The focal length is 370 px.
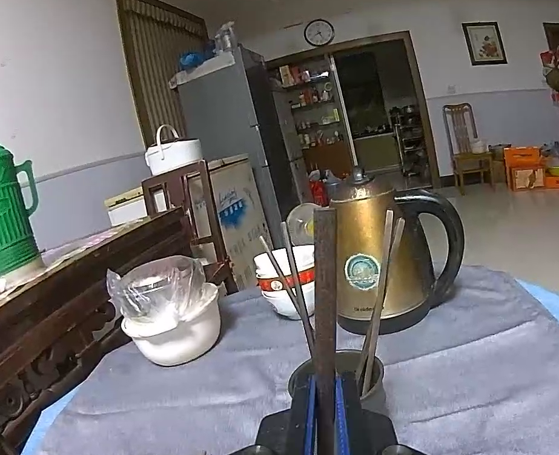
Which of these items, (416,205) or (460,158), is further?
(460,158)

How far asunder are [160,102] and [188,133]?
37.9 centimetres

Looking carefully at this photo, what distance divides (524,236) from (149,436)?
2.599m

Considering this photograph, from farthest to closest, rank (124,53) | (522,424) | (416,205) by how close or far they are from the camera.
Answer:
(124,53) > (416,205) > (522,424)

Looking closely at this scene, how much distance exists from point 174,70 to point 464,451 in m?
3.386

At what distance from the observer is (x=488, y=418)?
289 mm

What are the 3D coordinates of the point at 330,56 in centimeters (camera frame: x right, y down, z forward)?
(58.1, -215.4, 428.0)

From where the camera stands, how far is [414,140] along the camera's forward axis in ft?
14.943

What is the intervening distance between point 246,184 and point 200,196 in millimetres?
886

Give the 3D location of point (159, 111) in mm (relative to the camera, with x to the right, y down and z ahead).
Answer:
(-950, -931, 2747)

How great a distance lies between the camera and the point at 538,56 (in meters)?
3.428

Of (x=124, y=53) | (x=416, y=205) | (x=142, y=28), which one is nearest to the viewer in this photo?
(x=416, y=205)

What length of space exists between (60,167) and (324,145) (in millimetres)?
3313

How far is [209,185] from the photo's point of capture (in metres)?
1.698

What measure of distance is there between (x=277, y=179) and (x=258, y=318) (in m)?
2.520

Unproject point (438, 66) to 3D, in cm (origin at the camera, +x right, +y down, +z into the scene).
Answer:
(181.7, -199.4, 388.2)

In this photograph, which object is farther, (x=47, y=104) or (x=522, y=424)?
(x=47, y=104)

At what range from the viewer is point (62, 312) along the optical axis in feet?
2.006

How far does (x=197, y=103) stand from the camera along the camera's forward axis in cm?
293.2

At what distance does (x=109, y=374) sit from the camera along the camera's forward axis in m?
0.588

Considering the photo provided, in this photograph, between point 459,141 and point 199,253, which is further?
point 459,141

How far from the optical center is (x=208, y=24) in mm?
3816

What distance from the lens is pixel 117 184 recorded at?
2.187m
